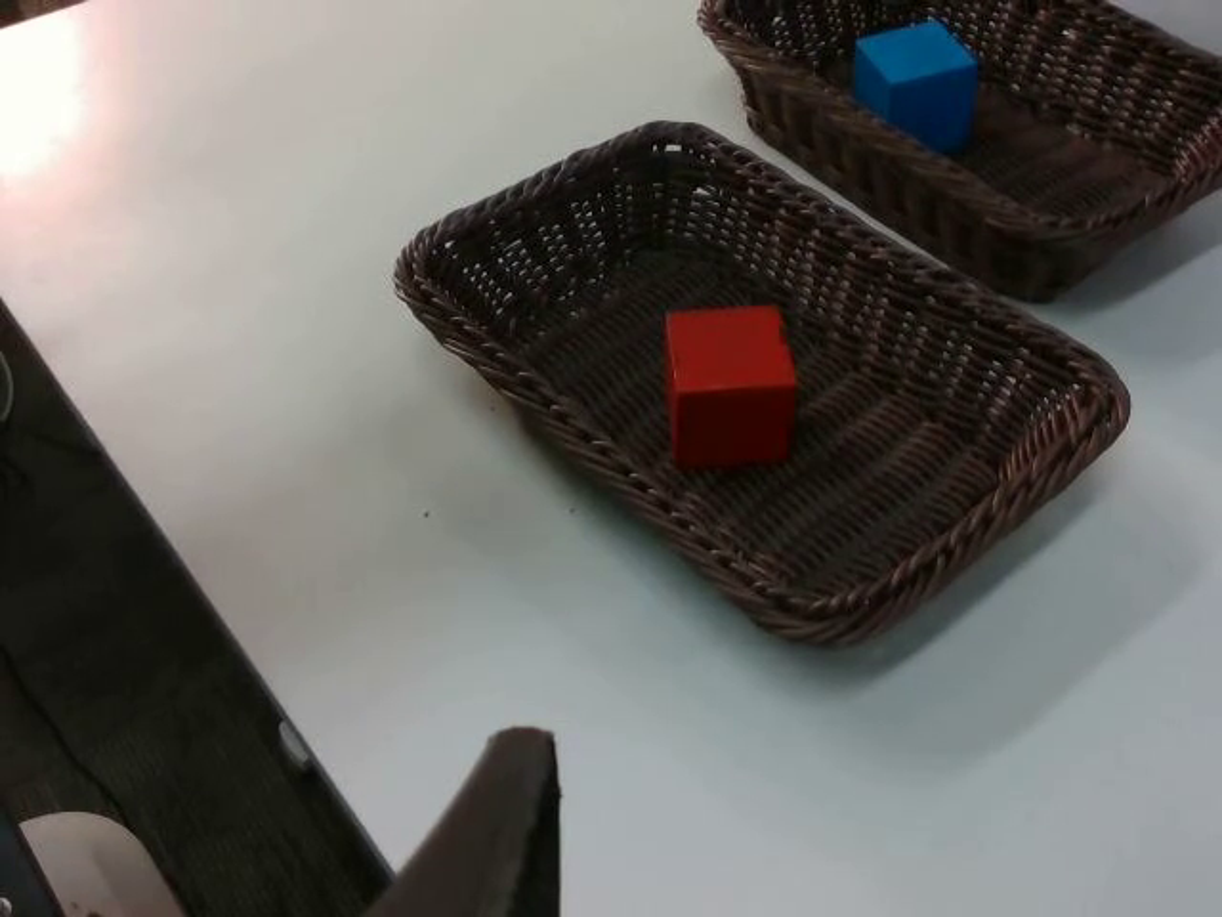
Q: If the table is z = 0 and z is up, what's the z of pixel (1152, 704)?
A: 0.0 cm
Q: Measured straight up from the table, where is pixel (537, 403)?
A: 5.6 cm
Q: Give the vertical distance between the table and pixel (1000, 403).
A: 3.3 cm
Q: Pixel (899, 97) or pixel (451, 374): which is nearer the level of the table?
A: pixel (451, 374)
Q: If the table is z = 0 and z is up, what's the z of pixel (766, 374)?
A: 6.2 cm
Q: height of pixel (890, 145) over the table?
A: 6.4 cm
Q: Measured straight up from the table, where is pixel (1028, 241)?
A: 5.6 cm
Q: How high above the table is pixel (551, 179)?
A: 6.3 cm
